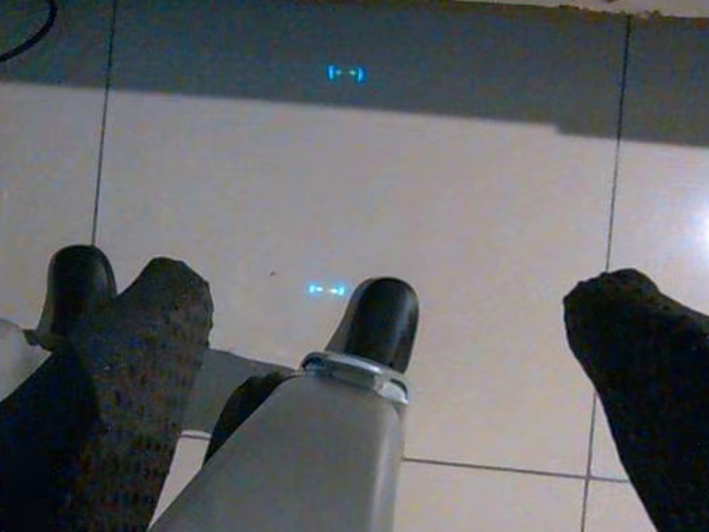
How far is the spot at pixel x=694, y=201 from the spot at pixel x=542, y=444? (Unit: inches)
12.3 in
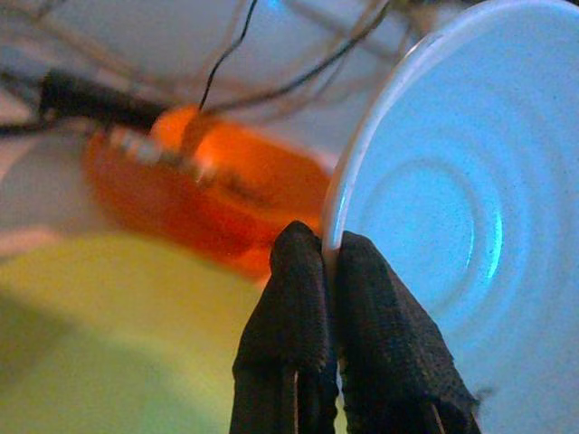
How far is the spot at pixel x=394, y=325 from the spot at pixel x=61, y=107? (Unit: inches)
16.0 in
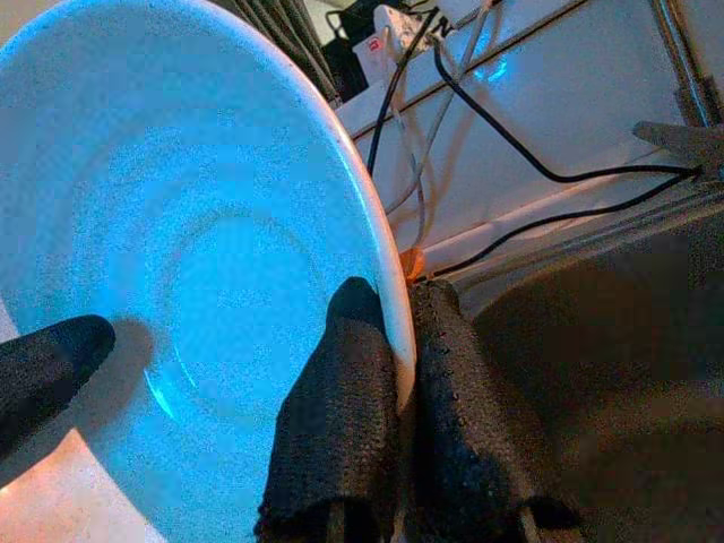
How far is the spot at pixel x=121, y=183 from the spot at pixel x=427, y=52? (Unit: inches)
15.9 in
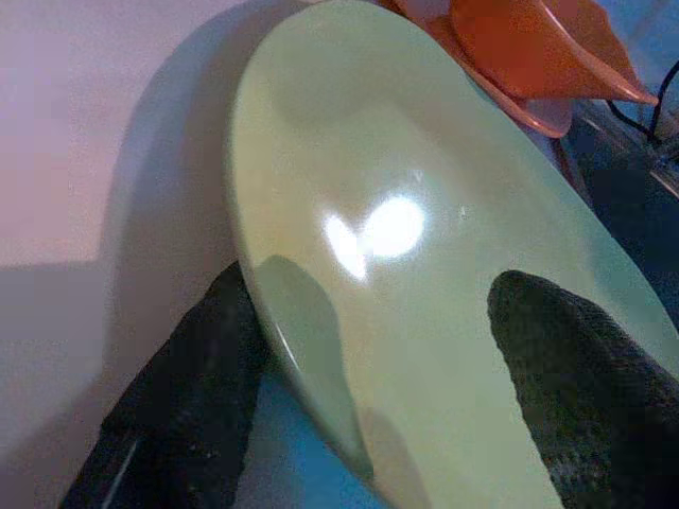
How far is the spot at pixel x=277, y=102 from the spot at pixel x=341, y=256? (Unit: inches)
1.8 in
